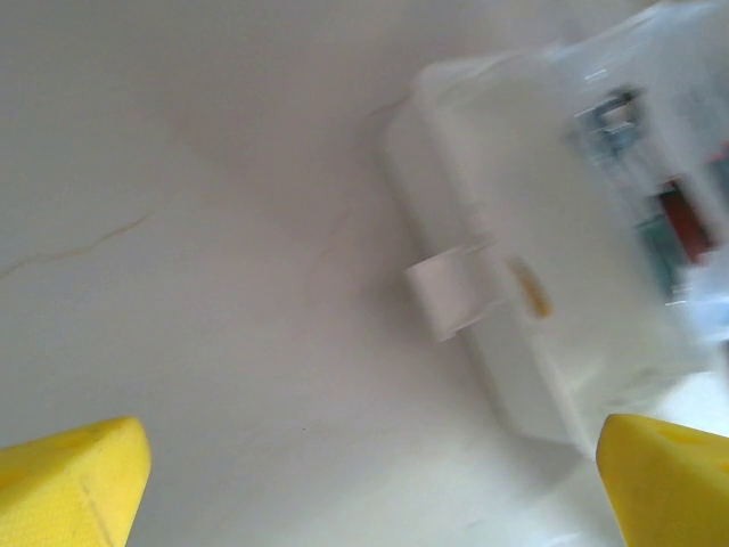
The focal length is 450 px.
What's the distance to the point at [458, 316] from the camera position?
approximately 277 mm

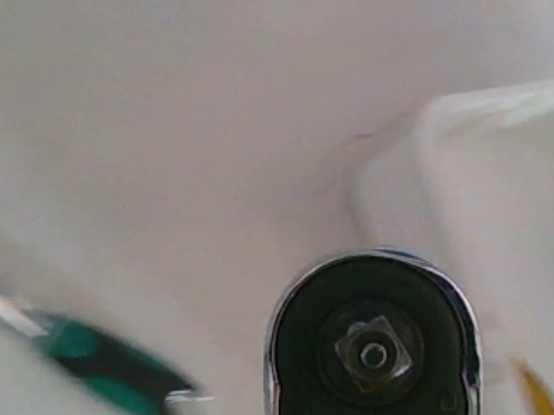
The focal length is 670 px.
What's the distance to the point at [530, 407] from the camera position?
approximately 334 mm

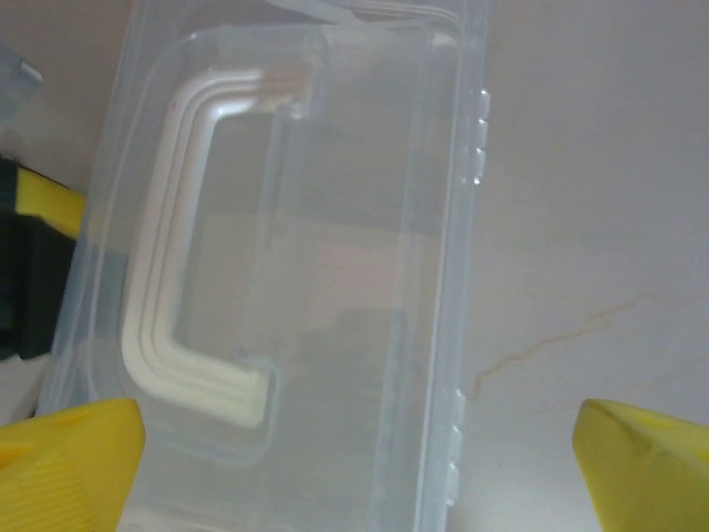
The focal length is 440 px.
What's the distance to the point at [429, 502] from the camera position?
approximately 251 mm

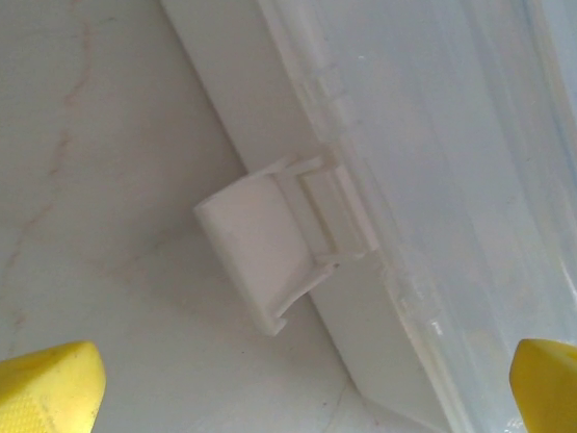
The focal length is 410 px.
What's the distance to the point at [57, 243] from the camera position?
approximately 148 mm

